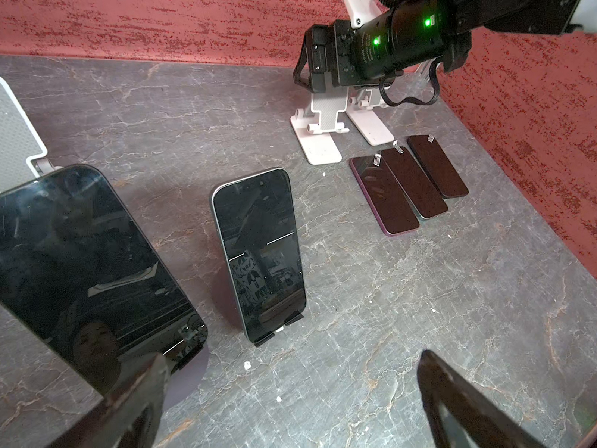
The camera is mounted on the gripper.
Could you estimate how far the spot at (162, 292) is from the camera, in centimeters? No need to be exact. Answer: About 18 cm from the camera.
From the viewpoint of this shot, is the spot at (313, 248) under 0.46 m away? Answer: yes
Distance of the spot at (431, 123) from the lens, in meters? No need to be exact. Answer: 0.60 m from the camera.
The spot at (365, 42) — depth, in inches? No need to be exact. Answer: Maybe 11 in.
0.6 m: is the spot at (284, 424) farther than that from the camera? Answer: no
